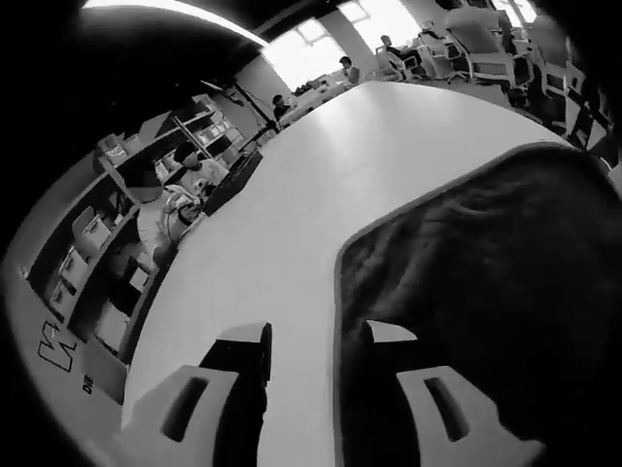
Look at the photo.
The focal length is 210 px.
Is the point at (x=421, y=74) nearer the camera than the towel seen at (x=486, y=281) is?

No.

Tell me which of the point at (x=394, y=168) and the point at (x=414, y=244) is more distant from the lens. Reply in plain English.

It would be the point at (x=394, y=168).

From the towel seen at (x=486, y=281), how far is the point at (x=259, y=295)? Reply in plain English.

Estimated: 0.246 m.

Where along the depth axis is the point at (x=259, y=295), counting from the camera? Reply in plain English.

I'd say 0.253 m.

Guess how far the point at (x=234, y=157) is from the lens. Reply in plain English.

Estimated at 3.604 m.

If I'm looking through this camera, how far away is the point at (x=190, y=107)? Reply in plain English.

Approximately 3.353 m.

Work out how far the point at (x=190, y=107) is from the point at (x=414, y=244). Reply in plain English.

roughly 5.171 m

